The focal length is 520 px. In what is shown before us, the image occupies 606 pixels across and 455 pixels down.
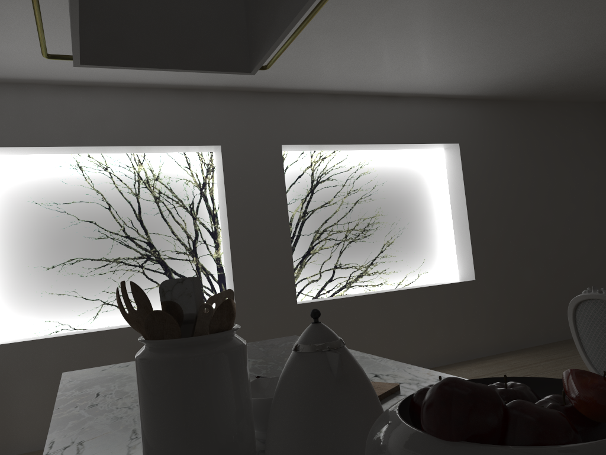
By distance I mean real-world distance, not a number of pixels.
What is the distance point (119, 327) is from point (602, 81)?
4.64m

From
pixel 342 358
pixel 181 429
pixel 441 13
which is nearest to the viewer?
pixel 342 358

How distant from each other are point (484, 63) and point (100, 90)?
2.84 metres

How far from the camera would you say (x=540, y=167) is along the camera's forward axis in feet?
17.1

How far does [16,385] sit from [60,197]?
1347mm

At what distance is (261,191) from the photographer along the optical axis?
160 inches

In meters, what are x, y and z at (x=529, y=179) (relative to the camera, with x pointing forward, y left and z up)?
(5.14, -2.22, 0.47)

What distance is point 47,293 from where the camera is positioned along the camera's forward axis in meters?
3.79

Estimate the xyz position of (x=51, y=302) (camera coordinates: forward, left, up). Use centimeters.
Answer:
(380, 182, -54)

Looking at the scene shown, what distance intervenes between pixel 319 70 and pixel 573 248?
328cm

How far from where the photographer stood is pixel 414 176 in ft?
16.8

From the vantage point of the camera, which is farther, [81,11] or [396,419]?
[81,11]

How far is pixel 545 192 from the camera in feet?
17.1

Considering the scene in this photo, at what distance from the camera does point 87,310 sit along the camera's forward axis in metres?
3.88

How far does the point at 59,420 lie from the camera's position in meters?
1.18

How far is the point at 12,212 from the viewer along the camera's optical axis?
3757mm

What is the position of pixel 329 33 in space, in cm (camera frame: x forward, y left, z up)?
(319, -16, 118)

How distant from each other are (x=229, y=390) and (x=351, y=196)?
4.13m

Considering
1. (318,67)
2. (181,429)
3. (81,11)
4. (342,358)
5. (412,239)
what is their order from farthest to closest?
1. (412,239)
2. (318,67)
3. (81,11)
4. (181,429)
5. (342,358)

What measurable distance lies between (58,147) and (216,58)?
2756 millimetres

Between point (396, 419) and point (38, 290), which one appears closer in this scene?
point (396, 419)

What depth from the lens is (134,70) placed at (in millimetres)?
3461

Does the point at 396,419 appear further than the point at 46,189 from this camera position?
No
